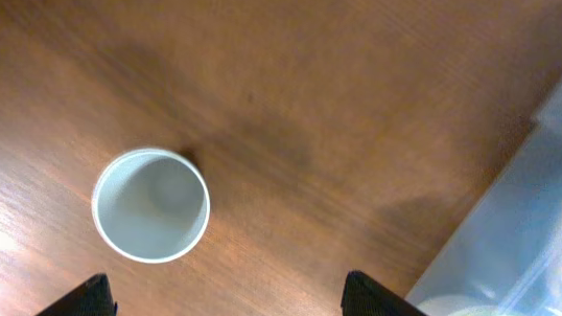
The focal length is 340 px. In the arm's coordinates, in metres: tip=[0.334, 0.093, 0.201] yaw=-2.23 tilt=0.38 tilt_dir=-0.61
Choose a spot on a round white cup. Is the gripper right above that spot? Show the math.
Round white cup: at (150, 198)
Where the gripper would land: (235, 191)
Error right in the picture ≈ -0.076 m
Error up in the picture ≈ -0.007 m
Picture right, in the arm's axes = (cos(yaw), sin(yaw)) = (cos(-2.23), sin(-2.23)) = (-0.612, -0.790)
Picture up, in the arm's axes = (-sin(yaw), cos(yaw)) = (0.790, -0.612)
Move = error right · picture right + error up · picture up = -0.076 · (-0.612, -0.790) + (-0.007) · (0.790, -0.612) = (0.041, 0.064) m
New position = tip + move = (0.334, 0.093) + (0.041, 0.064) = (0.375, 0.157) m
Length of the move = √(0.041² + 0.064²) = 0.076 m
Lined up (within 0.02 m)? 0.076 ≥ 0.02, so no
